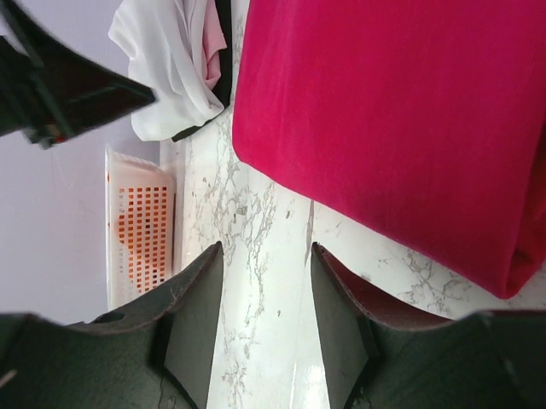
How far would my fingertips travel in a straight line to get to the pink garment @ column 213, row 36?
About 270 millimetres
